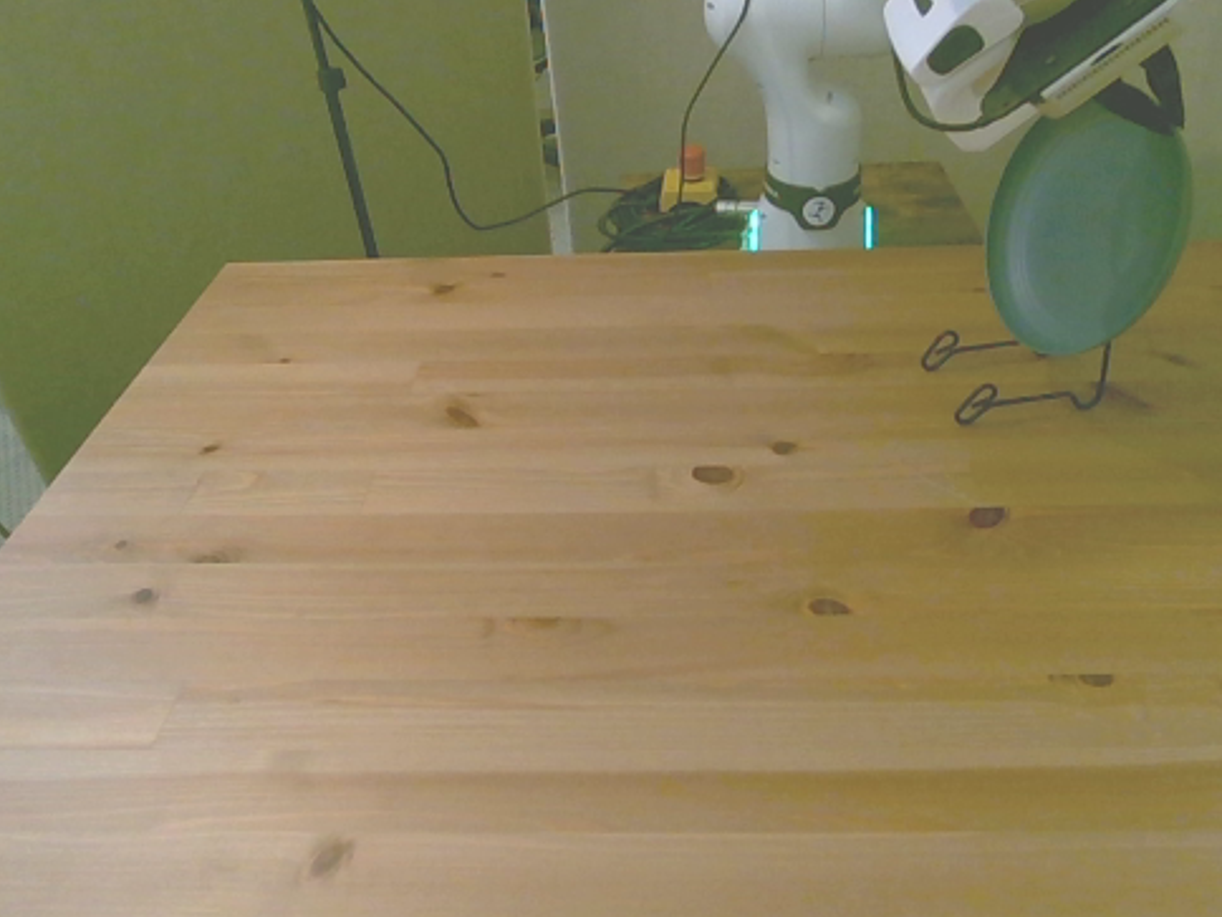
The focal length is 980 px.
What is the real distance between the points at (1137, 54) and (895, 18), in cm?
14.4
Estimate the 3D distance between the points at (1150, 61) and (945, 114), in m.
0.12
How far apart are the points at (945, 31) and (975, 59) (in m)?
0.03
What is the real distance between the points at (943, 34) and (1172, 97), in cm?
18.1
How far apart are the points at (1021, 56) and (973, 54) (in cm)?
4.6
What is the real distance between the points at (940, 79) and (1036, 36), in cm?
6.1
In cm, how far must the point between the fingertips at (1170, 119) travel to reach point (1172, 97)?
3.4
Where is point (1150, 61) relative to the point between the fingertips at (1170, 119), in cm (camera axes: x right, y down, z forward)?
-4.0, -2.3, -5.4
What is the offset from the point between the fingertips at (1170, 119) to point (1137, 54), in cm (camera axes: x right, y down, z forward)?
-5.0, -2.6, -5.9
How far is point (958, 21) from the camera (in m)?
0.51
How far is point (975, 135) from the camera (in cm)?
59.3
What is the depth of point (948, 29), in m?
0.52
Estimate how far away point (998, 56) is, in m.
0.55
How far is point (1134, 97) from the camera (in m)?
0.59
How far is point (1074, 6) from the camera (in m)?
0.51
